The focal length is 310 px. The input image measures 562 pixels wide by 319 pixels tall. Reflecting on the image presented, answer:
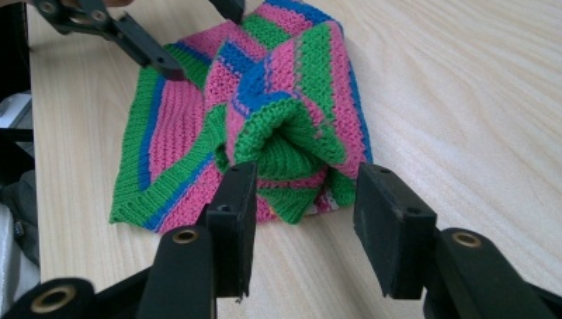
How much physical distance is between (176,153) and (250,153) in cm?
8.5

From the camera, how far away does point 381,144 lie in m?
0.162

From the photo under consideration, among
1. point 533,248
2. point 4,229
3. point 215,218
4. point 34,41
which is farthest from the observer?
point 34,41

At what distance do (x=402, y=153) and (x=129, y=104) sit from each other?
0.653 feet

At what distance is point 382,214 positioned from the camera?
0.080m

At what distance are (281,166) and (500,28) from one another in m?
0.156

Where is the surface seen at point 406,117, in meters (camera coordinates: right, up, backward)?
(0.068, 0.023, -0.166)

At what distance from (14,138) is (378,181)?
1.486 m

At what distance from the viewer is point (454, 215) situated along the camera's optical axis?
136mm

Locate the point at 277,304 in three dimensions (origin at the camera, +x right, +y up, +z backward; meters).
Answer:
(-0.002, -0.066, -0.137)

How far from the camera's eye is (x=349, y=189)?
0.483 ft

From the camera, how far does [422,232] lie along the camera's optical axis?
0.071m

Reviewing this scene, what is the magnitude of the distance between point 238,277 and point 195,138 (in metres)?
0.135

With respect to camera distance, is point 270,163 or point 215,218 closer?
point 215,218

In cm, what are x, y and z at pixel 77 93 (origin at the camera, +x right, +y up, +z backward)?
(-17.6, 5.7, -26.1)

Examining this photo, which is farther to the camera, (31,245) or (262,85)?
(31,245)

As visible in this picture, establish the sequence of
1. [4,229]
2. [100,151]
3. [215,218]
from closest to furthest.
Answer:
[215,218]
[100,151]
[4,229]

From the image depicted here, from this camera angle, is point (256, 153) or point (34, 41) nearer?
point (256, 153)

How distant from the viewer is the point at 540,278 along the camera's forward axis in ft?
0.385

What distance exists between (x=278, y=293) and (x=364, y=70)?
0.137 metres

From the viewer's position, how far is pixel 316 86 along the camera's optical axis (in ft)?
0.457

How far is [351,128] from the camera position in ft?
0.445

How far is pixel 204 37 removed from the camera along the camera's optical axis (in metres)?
0.236
